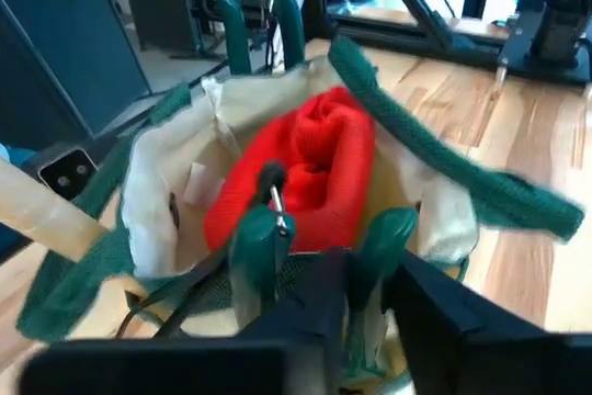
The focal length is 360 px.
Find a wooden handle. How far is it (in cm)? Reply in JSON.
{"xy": [18, 201], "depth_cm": 11.0}
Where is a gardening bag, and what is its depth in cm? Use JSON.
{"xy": [173, 157], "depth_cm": 18.6}
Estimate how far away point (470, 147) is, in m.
0.382
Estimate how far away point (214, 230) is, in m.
0.139
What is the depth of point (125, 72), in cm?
203.9
